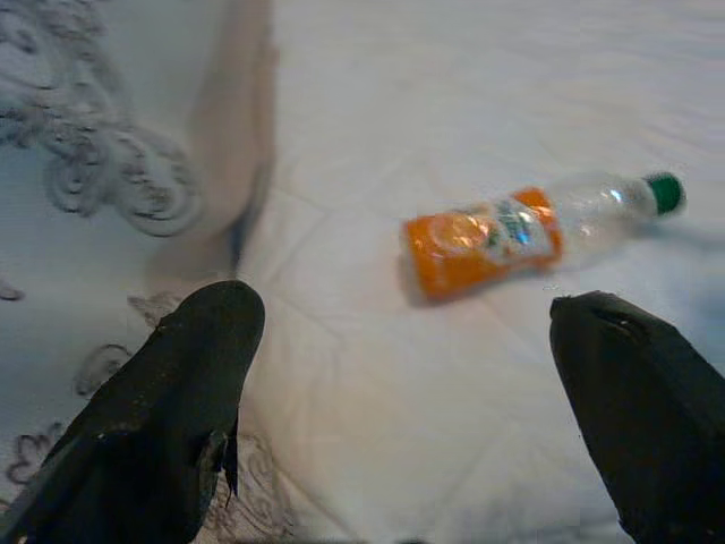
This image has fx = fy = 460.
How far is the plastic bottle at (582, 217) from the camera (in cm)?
30.6
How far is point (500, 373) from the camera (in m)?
0.298
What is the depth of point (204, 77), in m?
0.437
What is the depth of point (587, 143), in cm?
40.5
